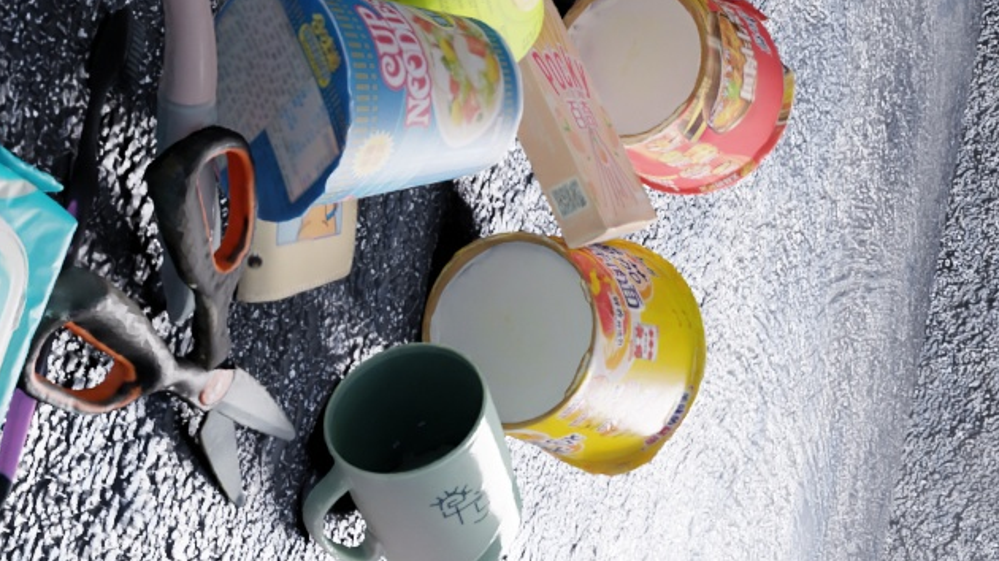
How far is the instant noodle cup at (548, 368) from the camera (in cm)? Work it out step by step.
Endpoints: (421, 334), (705, 334)
Real size: about 15.9 cm
Size in pixels = 705 - 421 = 284 px
Focal length: about 1460 px
Depth = focal length * real size / size in pixels = 1460 * 15.9 / 284 = 81.7 cm
